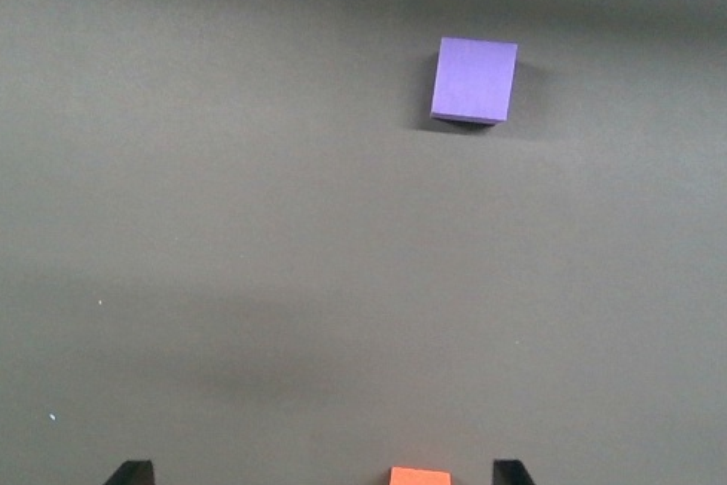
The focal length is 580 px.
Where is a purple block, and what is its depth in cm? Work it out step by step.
Pixel: (476, 70)
Edges: (469, 120), (479, 40)
Size in the image = sqrt((479 - 469)^2 + (120 - 40)^2) = 81 px
Actual size: about 6.3 cm
Distance = focal length * actual size / size in the image = 580 * 6.3 / 81 = 45.1 cm
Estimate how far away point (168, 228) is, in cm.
57.9
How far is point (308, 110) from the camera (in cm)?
54.0
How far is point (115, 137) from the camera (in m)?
0.568
